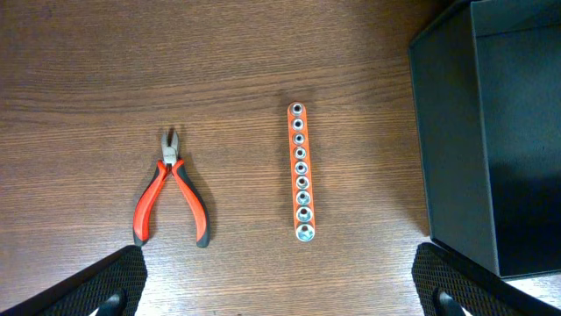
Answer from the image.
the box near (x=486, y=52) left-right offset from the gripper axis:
182 mm to the right
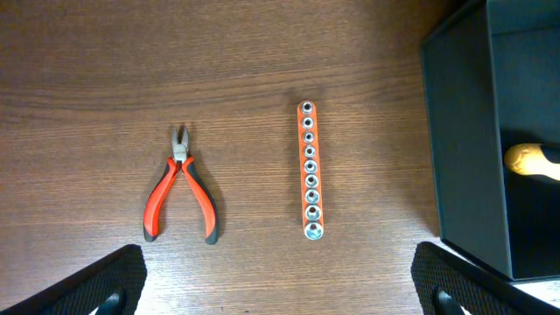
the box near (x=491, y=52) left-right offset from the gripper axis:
131 mm to the right
